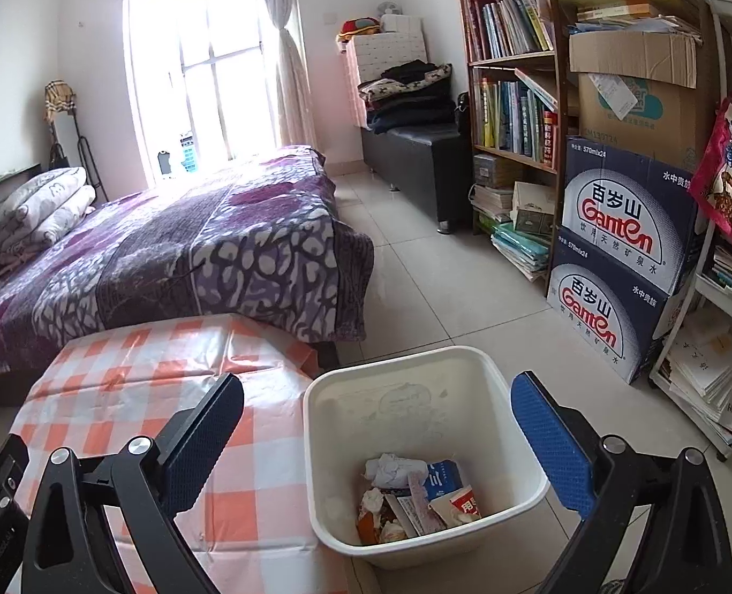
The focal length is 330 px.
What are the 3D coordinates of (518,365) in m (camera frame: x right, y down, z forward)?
(0.340, 0.157, 0.673)

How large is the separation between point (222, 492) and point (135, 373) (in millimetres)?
259

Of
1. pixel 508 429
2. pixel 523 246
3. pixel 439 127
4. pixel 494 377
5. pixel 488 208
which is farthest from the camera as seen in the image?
pixel 439 127

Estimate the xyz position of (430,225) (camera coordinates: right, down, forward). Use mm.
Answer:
(277, -307, 1378)

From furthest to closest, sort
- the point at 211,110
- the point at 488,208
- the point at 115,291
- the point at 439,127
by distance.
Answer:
the point at 211,110
the point at 439,127
the point at 488,208
the point at 115,291

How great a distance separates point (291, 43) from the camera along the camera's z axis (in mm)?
1826

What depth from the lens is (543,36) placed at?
52.6 centimetres

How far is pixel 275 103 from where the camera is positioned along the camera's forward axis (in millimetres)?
2053

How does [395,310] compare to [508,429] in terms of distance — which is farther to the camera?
[395,310]

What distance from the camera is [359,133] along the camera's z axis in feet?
7.571

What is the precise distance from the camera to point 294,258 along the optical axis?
1.835 feet

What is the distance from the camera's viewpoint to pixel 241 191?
0.886 metres

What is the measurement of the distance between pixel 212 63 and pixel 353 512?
9.180 ft

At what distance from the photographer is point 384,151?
172.2 centimetres

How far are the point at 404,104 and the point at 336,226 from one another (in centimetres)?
130.1

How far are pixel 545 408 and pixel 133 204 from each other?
5.818ft

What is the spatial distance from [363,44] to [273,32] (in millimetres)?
829

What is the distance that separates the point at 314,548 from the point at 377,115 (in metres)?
1.828

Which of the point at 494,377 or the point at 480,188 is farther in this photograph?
the point at 480,188

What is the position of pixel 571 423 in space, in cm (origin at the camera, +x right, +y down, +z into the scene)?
(5.5, 3.5, 7.2)

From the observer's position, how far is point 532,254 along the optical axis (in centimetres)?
81.2

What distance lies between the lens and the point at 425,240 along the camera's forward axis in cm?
126.2

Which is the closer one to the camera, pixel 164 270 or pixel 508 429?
pixel 508 429
